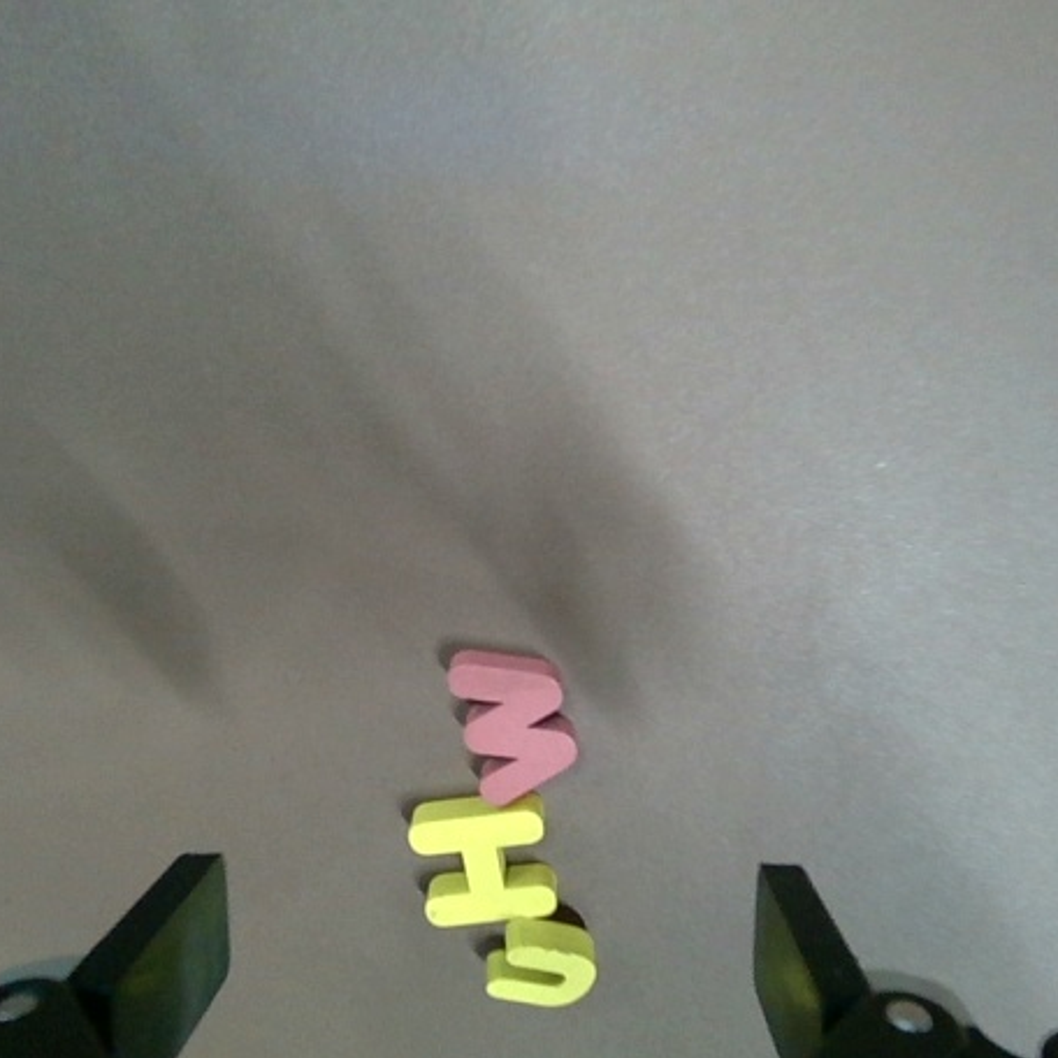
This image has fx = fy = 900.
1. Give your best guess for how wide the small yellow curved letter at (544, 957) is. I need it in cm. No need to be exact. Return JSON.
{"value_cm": 3}
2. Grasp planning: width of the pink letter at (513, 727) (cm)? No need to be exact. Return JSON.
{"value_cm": 2}
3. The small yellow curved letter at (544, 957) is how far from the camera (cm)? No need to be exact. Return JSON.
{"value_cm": 21}
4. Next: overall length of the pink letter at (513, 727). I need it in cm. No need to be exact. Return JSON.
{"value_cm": 3}
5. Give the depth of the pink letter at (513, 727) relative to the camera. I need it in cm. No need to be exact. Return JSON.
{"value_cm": 20}
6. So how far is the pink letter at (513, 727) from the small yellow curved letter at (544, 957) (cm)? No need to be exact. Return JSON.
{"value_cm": 6}
